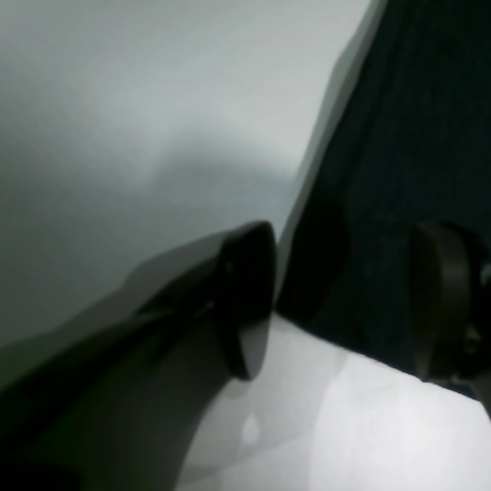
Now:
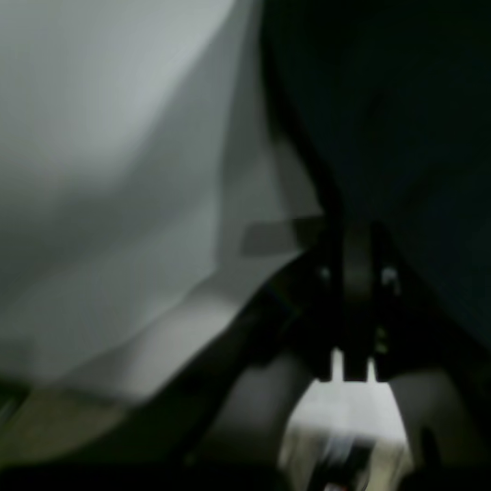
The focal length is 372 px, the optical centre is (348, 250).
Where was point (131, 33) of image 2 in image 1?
[209, 121]
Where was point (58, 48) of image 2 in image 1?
[106, 119]
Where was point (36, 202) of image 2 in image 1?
[7, 333]
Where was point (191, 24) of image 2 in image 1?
[282, 127]
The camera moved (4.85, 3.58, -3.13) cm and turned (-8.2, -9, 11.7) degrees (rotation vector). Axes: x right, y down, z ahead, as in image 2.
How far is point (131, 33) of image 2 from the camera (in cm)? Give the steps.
Same point in image 1: (209, 121)
Lens distortion: small
Without the rotation = (209, 121) rotated by (8.2, 9, -11.7) degrees = (238, 93)
Parallax in x = 238 − 131 = 107 px
Pixels from centre = 238 − 348 = -110 px
Depth = (focal length × move right − pixels from centre × move ahead) / parallax = (372 × 4.85 − (-110) × (-3.13)) / 107 = (1804.2 − 344.3) / 107 = 1459.9 / 107 = 13.6 cm
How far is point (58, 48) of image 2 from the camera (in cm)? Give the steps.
Same point in image 1: (106, 119)
Lens distortion: small
Without the rotation = (106, 119) rotated by (8.2, 9, -11.7) degrees = (147, 116)
Parallax in x = 147 − 58 = 89 px
Pixels from centre = 147 − 348 = -201 px
Depth = (focal length × move right − pixels from centre × move ahead) / parallax = (372 × 4.85 − (-201) × (-3.13)) / 89 = (1804.2 − 629.13) / 89 = 1175.07 / 89 = 13.2 cm
